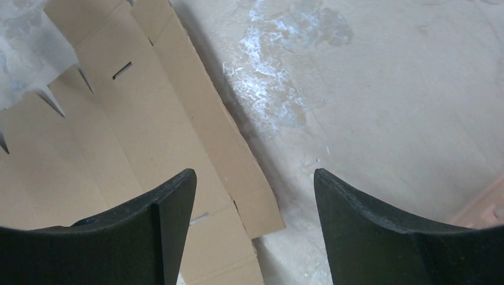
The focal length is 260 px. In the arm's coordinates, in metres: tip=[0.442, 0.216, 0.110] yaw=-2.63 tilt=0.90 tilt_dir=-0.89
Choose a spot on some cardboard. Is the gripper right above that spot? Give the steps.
Cardboard: pixel (144, 129)
Where the gripper would land: (277, 161)
Offset right in the picture ≈ -0.143 m
Offset up in the picture ≈ 0.032 m
Picture right, in the arm's axes = (cos(yaw), sin(yaw)) = (cos(-2.63), sin(-2.63)) = (-0.872, -0.490)
Picture up, in the arm's axes = (-sin(yaw), cos(yaw)) = (0.490, -0.872)
Move = offset right * picture right + offset up * picture up = -0.143 * (-0.872, -0.490) + 0.032 * (0.490, -0.872) = (0.140, 0.042) m
Goal = tip + move = (0.442, 0.216) + (0.140, 0.042) = (0.582, 0.258) m
Distance to move = sqrt(0.140^2 + 0.042^2) = 0.146 m
Lined up (within 0.02 m)? 0.146 >= 0.02, so no
